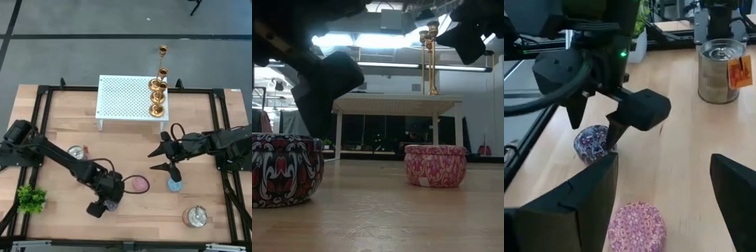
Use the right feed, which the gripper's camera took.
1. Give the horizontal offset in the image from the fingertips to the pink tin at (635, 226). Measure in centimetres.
2.2 centimetres to the left, roughly.
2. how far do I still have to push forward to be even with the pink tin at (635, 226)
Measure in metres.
The pink tin at (635, 226) is 0.091 metres ahead.
